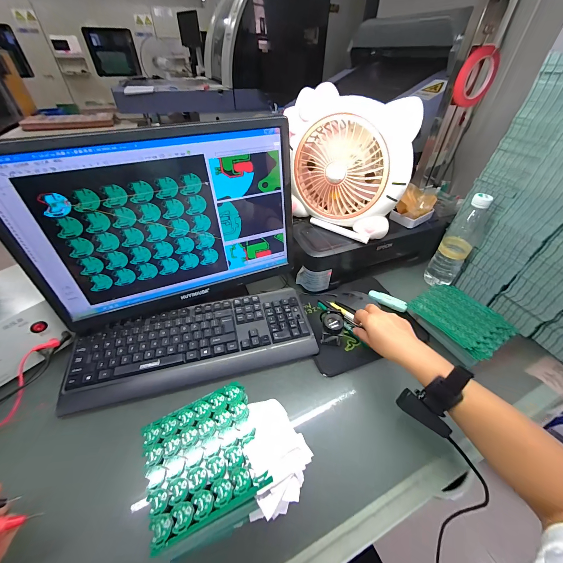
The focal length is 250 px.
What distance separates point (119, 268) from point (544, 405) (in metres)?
0.77

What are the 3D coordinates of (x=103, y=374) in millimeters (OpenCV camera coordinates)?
(-300, 157, 427)

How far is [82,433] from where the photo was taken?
0.46 m

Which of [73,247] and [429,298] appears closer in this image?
[73,247]

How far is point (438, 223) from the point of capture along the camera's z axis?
63.7cm

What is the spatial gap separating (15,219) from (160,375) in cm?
31.0

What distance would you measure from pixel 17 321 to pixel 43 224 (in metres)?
0.18

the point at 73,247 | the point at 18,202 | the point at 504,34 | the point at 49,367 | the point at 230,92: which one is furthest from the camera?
the point at 230,92

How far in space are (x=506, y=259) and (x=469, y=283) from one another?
9.4 cm

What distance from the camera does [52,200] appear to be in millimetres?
350

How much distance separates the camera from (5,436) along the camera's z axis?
0.40 m

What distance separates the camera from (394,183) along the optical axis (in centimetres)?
47.7

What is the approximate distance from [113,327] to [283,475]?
0.41 metres

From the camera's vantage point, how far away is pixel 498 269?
0.54 meters

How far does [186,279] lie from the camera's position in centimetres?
48.8

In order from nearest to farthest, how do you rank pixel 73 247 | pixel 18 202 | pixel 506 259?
pixel 18 202
pixel 73 247
pixel 506 259

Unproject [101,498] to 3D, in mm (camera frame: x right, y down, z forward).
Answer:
(-311, 375, 436)

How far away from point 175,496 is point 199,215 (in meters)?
0.38

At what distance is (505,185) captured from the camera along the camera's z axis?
1.675 ft

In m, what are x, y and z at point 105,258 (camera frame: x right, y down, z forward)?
(-0.289, -0.038, 0.414)

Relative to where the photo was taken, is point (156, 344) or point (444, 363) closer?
point (444, 363)

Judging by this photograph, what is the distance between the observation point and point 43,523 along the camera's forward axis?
1.302ft

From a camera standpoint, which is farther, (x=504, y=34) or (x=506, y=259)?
(x=504, y=34)
